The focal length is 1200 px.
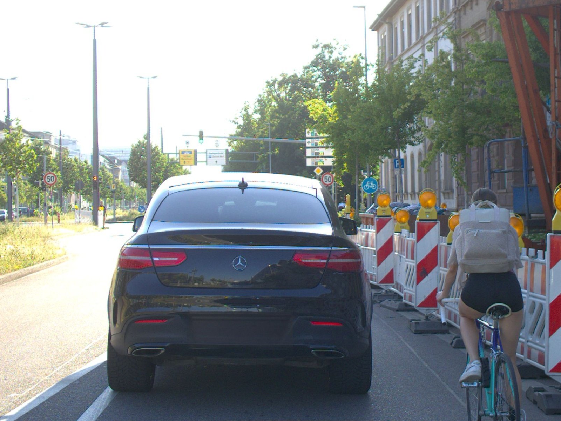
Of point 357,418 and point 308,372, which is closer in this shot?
point 357,418

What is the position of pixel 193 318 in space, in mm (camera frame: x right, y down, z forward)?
(-606, 743, 8316)

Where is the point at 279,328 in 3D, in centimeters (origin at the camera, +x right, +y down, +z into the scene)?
(0, 82, 838)

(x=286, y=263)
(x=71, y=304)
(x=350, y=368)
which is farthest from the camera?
(x=71, y=304)

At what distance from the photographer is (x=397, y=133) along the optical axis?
138 feet

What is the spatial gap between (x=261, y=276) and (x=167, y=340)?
0.79 meters

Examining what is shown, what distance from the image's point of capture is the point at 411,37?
6523 cm

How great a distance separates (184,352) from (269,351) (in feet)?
1.94

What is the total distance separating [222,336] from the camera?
8357 mm

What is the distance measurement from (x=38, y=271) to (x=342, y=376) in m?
15.6

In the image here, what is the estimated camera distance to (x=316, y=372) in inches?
362

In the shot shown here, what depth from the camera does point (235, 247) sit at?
327 inches

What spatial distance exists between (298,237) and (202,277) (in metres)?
0.72

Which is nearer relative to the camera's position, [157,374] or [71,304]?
[157,374]

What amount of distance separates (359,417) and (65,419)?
2064 millimetres

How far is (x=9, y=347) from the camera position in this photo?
1236 centimetres

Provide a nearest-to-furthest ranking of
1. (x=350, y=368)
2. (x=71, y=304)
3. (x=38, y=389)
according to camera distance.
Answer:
(x=350, y=368) < (x=38, y=389) < (x=71, y=304)

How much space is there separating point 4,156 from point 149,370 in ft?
140

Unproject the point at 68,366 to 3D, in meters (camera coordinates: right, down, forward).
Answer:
(-1.94, 1.42, 11.03)

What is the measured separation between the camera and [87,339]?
13.0 metres

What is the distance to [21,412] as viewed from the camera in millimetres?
8653

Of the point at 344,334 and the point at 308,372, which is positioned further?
the point at 308,372

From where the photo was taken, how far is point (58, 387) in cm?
965
